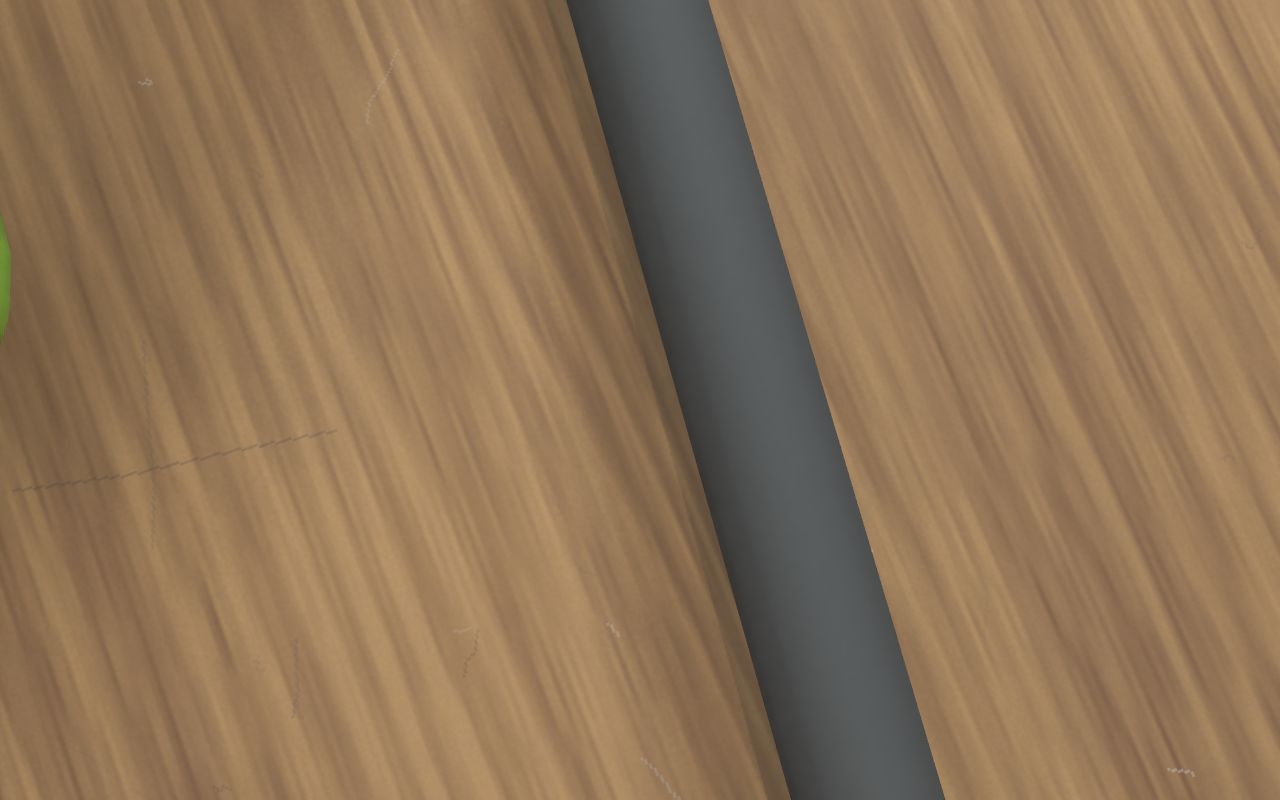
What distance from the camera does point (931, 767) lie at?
0.439 m

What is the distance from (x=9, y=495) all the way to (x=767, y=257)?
0.461 feet

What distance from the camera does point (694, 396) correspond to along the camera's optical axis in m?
0.455

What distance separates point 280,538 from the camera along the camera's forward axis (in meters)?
0.467

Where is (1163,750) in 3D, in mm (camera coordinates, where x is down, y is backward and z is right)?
(61, -459, 91)

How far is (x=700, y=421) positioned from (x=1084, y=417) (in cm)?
7.3

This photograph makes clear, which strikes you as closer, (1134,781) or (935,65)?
(1134,781)

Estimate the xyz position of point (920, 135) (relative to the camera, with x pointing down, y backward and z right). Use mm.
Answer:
(-49, -489, 52)

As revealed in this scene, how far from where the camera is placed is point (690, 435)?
0.459 metres

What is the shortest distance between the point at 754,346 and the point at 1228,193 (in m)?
0.100

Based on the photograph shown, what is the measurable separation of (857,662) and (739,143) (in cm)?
9.5

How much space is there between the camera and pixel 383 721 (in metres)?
0.459

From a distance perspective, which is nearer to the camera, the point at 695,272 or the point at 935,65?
the point at 695,272

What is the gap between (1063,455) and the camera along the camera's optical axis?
47.3 cm

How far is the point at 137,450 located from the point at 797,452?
11.9cm

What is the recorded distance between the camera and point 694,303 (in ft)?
1.493

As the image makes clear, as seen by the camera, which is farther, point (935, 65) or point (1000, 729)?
point (935, 65)

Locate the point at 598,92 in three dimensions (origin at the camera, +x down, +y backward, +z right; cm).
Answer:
(-5.5, -47.3, -0.7)

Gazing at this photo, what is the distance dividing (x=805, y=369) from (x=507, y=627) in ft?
0.227

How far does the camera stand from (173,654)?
462 mm

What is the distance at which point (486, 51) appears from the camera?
1.617 ft
